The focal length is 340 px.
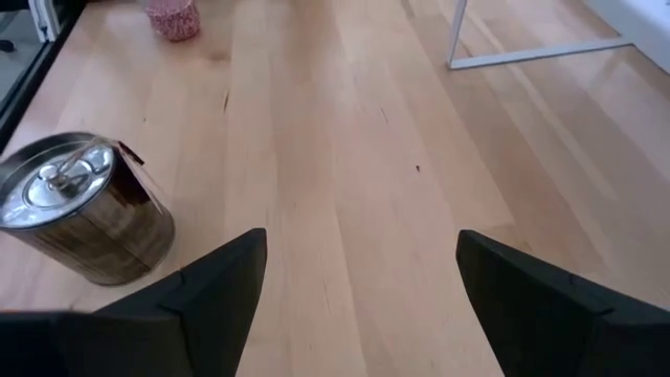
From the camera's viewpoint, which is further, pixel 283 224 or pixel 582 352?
pixel 283 224

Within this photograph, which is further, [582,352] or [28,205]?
[28,205]

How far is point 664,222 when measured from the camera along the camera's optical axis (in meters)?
0.26

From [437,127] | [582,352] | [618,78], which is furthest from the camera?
[618,78]

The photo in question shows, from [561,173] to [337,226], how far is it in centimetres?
20.1

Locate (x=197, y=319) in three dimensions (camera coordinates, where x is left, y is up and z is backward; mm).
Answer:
(25, -25, -63)

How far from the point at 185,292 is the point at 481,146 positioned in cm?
30.6

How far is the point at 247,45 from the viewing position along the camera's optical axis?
430mm

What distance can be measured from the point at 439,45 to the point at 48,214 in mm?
408

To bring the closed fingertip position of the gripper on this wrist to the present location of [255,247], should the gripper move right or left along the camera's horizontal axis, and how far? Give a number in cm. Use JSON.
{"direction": "left", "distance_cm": 3.2}

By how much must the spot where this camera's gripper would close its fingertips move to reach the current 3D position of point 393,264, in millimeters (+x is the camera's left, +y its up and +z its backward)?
(-34, -39, -143)

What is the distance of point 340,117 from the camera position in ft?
1.13

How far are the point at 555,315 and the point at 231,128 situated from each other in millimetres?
326

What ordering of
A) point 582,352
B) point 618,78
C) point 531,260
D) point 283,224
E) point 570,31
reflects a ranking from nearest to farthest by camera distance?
point 582,352 < point 531,260 < point 283,224 < point 618,78 < point 570,31

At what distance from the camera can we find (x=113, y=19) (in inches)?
19.29

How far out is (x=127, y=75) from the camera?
406 mm

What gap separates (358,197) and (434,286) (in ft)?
0.31

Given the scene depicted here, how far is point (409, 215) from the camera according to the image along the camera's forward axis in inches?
10.84

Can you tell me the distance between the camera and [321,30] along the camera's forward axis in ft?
1.45

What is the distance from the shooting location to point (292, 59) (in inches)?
16.08

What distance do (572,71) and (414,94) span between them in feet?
0.59

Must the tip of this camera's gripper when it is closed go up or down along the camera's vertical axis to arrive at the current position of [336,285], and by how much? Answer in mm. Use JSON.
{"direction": "down", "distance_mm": 53}

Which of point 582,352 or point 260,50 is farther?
point 260,50

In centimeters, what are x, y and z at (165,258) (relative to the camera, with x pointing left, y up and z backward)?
(13.1, -5.6, -26.4)

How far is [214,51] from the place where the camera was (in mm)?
426

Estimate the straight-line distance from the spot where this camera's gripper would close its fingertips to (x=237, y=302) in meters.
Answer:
0.04

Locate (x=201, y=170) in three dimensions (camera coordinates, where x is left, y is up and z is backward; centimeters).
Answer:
(12.3, 1.6, -31.5)
